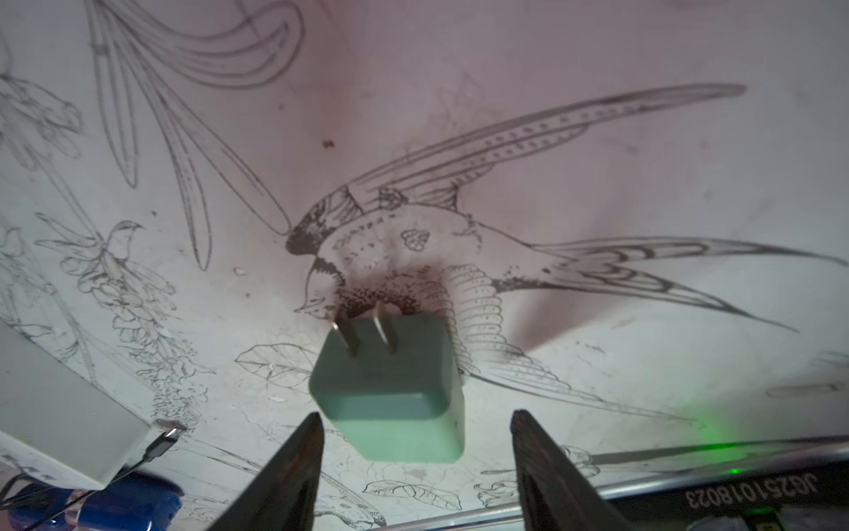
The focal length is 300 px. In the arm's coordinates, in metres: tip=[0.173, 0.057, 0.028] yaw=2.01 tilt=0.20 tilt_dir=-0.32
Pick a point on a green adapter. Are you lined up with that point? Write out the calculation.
Green adapter: at (390, 395)
Going straight down, the gripper lands at: (418, 430)
Error right in the picture: about -0.008 m
Error up in the picture: about 0.021 m
Picture right, in the arm's axes = (cos(yaw), sin(yaw)) = (cos(2.01), sin(2.01)) = (-0.425, 0.905)
Picture up, in the arm's axes = (-sin(yaw), cos(yaw)) = (-0.905, -0.425)
Move = error right * picture right + error up * picture up = -0.008 * (-0.425, 0.905) + 0.021 * (-0.905, -0.425) = (-0.016, -0.016) m
Goal = tip + move = (0.173, 0.057) + (-0.016, -0.016) = (0.157, 0.041) m
Distance to move = sqrt((-0.016)^2 + (-0.016)^2) = 0.023 m
Lined up (within 0.02 m)? 0.023 >= 0.02, so no
